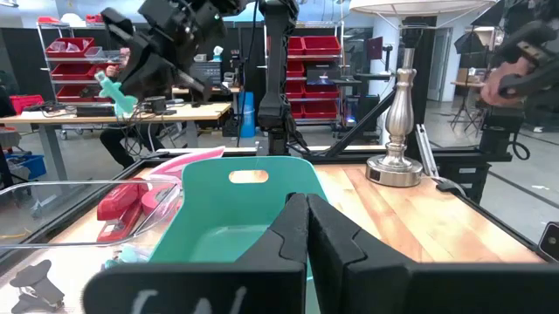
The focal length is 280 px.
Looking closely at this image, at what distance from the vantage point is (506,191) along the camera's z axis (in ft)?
8.533

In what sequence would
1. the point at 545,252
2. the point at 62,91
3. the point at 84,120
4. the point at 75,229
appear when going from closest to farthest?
the point at 545,252, the point at 75,229, the point at 84,120, the point at 62,91

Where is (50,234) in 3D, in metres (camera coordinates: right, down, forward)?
(-0.373, 0.120, 0.450)

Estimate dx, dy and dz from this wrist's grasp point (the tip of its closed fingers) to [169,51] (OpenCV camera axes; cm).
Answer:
(-17.2, -17.5, 29.7)

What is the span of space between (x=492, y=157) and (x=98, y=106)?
2353 mm

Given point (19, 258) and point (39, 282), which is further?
point (19, 258)

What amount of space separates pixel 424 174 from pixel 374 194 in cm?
19.3

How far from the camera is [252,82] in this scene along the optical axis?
15.770ft

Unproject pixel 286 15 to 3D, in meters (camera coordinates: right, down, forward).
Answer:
(0.010, -0.344, 0.670)

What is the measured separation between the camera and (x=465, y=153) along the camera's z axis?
0.779 m

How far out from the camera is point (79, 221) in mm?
500

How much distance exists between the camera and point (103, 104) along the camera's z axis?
7.038ft

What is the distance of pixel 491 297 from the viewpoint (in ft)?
0.116

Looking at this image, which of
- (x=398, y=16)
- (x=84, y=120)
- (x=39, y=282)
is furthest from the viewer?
(x=84, y=120)

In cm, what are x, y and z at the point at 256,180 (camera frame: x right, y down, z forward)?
(-4.2, 3.4, 47.3)

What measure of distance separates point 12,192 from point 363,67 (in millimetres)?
4661

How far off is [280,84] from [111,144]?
9.134 ft

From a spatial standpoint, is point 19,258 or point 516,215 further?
point 516,215

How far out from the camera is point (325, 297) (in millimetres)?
78

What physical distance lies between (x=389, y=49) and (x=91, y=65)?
15.598 feet

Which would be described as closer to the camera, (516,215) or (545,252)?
(545,252)

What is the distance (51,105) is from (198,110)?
48.61 inches

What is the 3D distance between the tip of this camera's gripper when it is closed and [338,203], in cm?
46.5

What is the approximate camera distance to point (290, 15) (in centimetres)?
68.9

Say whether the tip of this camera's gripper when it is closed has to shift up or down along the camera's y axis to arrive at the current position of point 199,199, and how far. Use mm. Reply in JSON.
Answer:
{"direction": "down", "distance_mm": 41}

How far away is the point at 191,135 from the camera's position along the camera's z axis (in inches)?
103.05

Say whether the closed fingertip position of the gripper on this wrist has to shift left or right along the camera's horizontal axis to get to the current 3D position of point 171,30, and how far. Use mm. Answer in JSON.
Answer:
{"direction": "left", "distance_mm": 156}
